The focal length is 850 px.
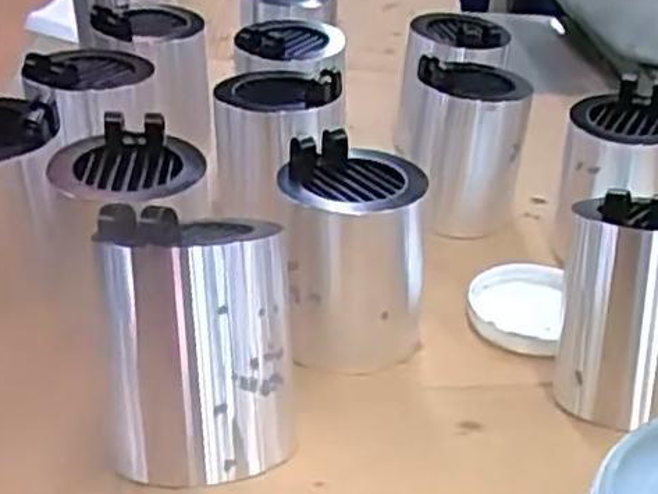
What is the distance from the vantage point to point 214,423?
385 millimetres

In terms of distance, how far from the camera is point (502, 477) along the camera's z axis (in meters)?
0.389

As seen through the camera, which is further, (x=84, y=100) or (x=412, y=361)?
(x=84, y=100)

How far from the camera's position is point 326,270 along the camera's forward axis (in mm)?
488

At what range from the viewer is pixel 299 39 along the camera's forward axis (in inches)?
27.86

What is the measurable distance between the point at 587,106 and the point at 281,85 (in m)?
0.221

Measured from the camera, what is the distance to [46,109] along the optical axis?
0.535 meters

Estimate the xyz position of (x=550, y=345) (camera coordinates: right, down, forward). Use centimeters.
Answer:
(13.6, 6.1, 51.3)

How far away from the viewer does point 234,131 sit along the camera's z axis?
0.608 metres

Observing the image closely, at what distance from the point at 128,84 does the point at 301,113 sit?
0.129m

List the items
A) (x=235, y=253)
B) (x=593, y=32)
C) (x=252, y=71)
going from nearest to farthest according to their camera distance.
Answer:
1. (x=235, y=253)
2. (x=252, y=71)
3. (x=593, y=32)

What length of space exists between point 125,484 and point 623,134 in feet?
1.297

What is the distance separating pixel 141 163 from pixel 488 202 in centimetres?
27.3

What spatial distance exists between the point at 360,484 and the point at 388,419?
81 millimetres

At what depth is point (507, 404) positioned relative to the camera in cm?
47.8

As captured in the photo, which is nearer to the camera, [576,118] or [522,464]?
[522,464]

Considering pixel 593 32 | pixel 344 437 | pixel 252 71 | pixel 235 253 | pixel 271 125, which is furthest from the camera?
pixel 593 32

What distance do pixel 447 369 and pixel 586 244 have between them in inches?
5.12

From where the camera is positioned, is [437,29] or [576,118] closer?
[576,118]

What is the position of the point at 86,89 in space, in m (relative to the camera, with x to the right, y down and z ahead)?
(-0.159, -0.103, 0.591)

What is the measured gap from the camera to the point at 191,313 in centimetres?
37.7

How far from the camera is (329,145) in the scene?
20.69 inches

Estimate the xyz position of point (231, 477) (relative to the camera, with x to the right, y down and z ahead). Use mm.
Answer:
(-44, 105, 386)
